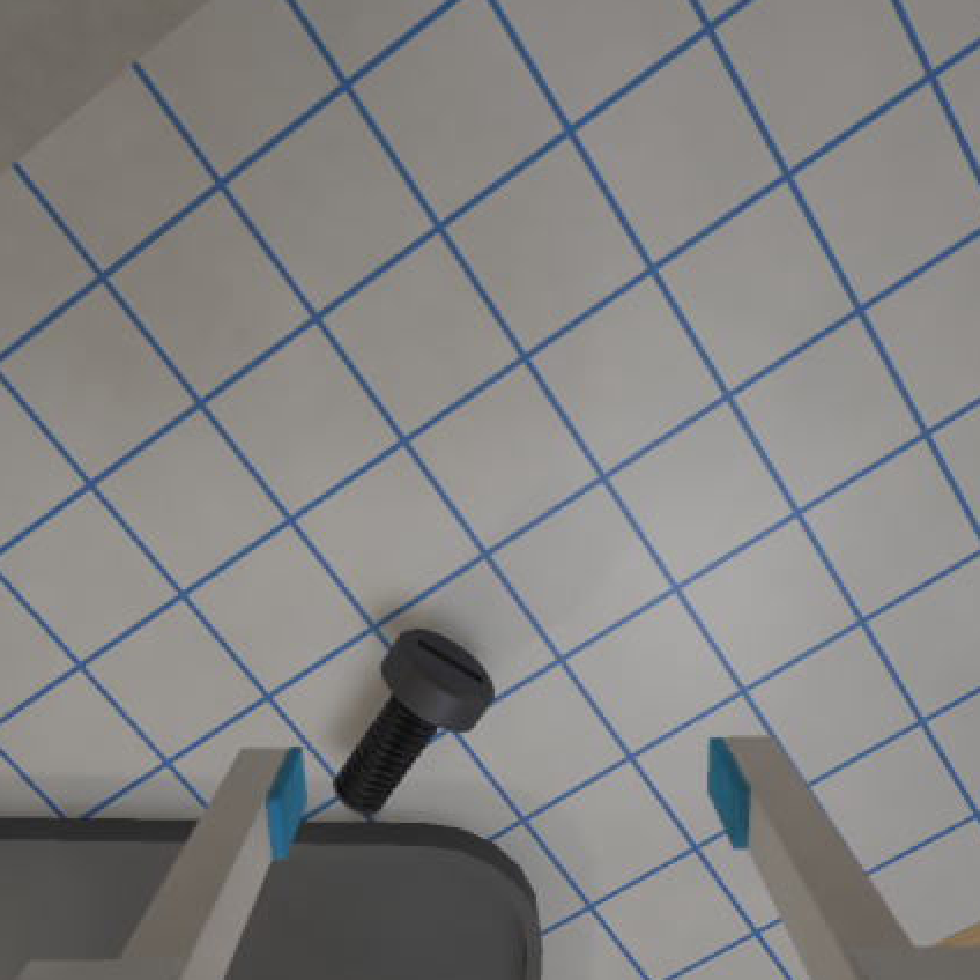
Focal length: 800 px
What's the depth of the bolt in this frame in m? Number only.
0.263
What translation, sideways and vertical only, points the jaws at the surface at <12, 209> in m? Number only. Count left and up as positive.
(0.150, 0.115)
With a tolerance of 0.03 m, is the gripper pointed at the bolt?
No.
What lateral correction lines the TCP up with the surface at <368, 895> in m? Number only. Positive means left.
0.049
